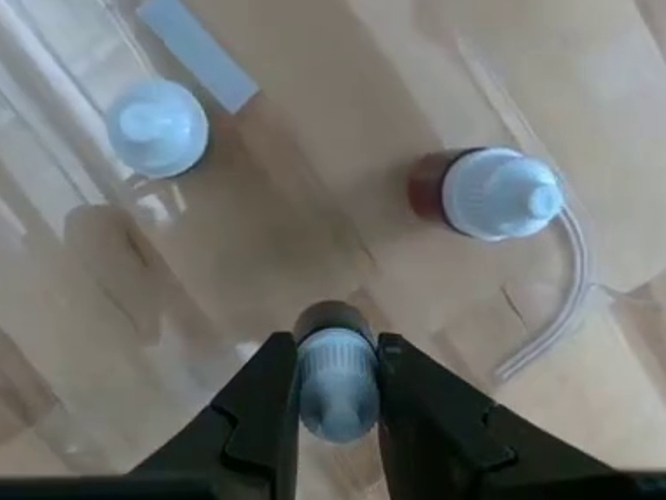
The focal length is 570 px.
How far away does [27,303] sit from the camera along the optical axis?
137 millimetres

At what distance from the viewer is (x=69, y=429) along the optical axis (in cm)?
14.3

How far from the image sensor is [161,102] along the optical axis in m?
0.094

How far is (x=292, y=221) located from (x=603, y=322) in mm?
88

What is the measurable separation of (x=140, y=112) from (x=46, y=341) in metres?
0.078

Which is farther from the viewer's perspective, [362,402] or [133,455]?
[133,455]

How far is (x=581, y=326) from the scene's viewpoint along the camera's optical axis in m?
0.157

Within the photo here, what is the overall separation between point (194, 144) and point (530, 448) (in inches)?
2.73

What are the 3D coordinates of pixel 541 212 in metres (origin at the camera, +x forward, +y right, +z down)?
(0.100, 0.035, -0.006)

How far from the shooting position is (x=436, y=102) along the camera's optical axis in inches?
5.63

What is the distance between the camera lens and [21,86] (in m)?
0.129

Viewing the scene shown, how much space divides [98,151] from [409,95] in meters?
0.077

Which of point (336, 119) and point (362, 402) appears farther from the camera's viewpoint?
point (336, 119)

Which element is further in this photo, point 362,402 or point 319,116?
point 319,116

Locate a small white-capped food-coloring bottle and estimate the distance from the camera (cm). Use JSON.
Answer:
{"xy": [333, 376], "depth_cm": 9.5}

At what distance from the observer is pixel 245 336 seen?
145 mm

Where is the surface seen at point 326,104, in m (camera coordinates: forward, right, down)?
(0.139, -0.002, -0.036)

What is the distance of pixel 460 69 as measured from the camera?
0.468 feet
